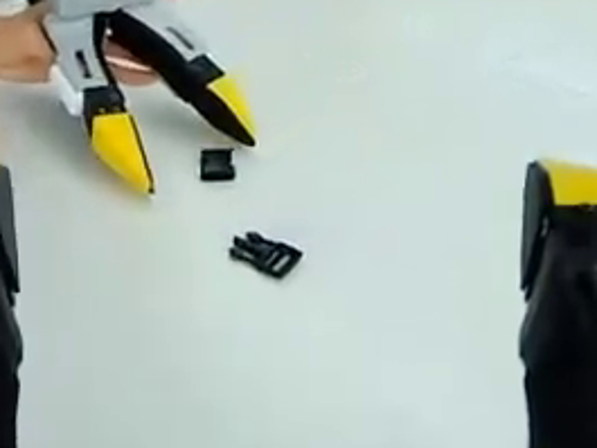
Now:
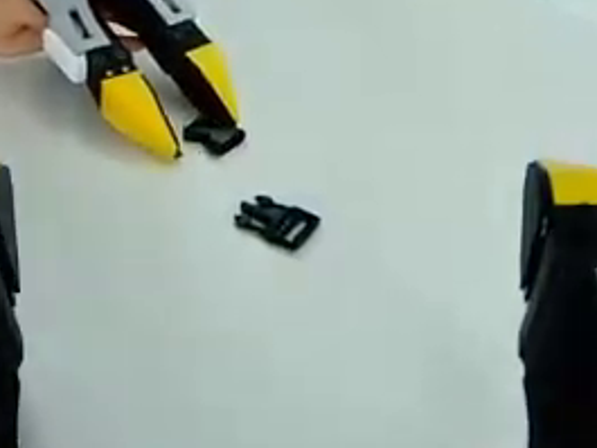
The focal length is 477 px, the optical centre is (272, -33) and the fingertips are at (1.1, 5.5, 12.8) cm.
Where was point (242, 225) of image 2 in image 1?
[235, 256]
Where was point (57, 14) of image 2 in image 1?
[65, 52]
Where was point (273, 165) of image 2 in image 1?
[263, 203]
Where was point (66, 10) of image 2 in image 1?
[73, 50]
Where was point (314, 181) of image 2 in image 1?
[303, 216]
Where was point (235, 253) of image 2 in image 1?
[226, 281]
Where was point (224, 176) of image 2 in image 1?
[213, 214]
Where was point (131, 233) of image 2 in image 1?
[130, 259]
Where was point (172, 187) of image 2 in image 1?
[154, 223]
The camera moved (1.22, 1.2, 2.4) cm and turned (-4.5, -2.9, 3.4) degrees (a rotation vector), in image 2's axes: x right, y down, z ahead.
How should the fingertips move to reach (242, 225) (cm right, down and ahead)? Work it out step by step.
Match in image 1: (235, 256)
Lens distortion: large, but it mostly cancels out here
Corrected for the turn = (235, 256) rotated by (4.5, 2.9, -3.4) degrees = (276, 207)
Disparity in x = 276 - 242 = 34 px
Pixels from centre = 276 - 272 = 4 px
Depth = (focal length * move right - pixels from centre * move ahead) / disparity = (477 * 1.22 - 4 * 2.4) / 34 = (581.94 - 9.6) / 34 = 572.34 / 34 = 16.8 cm
Right of the camera ~ -1.2 cm
Down from the camera ~ 10.2 cm
Offset = (right, down, depth) - fingertips = (-1.2, 10.2, 16.8) - (1.1, 5.5, 12.8) = (-2.3, 4.7, 4.0) cm
Between the fingers? no
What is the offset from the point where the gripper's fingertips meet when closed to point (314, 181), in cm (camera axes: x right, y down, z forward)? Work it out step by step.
Match in image 1: (303, 216)
Lens distortion: too large to triangulate
Depth by eye ~ 19.6 cm
Right of the camera ~ 1.9 cm
Down from the camera ~ 9.5 cm
Offset = (right, down, depth) - fingertips = (1.9, 9.5, 19.6) - (1.1, 5.5, 12.8) = (0.8, 4.0, 6.8) cm
Between the fingers? no
